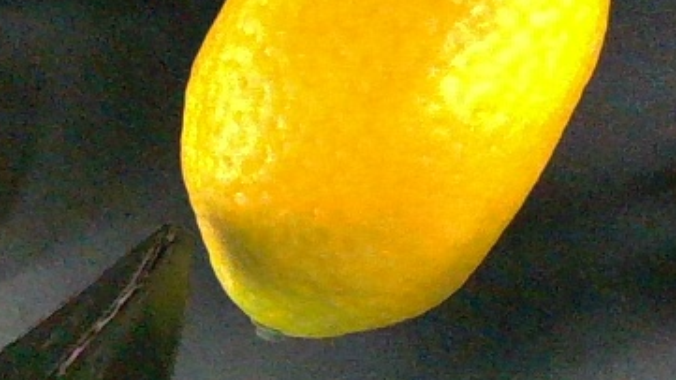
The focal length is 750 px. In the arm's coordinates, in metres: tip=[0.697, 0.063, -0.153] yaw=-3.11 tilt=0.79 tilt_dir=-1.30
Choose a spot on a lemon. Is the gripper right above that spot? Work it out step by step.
Lemon: at (397, 81)
Going straight down, the gripper lands at: (484, 254)
Error right in the image ≈ -0.007 m
Error up in the image ≈ 0.020 m
Image right, in the arm's axes = (cos(yaw), sin(yaw)) = (cos(-3.11), sin(-3.11)) = (-1.000, -0.032)
Image up, in the arm's axes = (-sin(yaw), cos(yaw)) = (0.032, -1.000)
Move = error right × image right + error up × image up = -0.007 × (-1.000, -0.032) + 0.020 × (0.032, -1.000) = (0.008, -0.020) m
Target = tip + move = (0.697, 0.063) + (0.008, -0.020) = (0.705, 0.043) m
Distance to move = √(0.008² + (-0.020)²) = 0.022 m
Lined up (within 0.02 m)? 0.022 ≥ 0.02, so no
